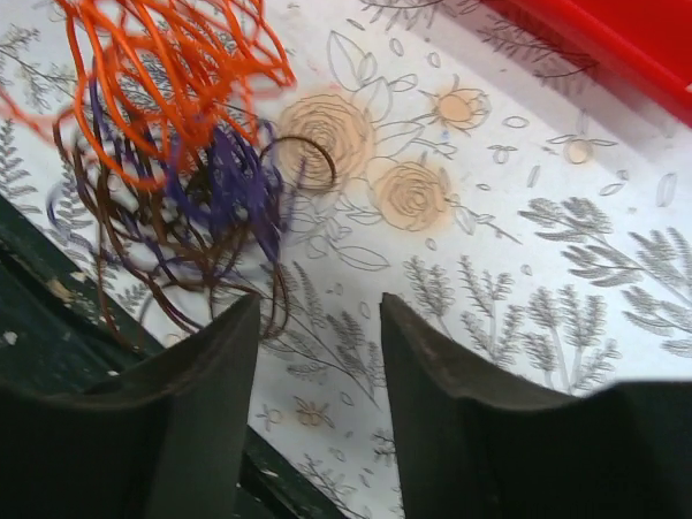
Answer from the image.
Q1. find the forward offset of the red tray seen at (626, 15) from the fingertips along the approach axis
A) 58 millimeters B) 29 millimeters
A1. A) 58 millimeters

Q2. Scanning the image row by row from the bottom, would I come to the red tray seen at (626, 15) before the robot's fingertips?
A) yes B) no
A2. B) no

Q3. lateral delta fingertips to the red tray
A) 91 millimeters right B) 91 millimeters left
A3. A) 91 millimeters right

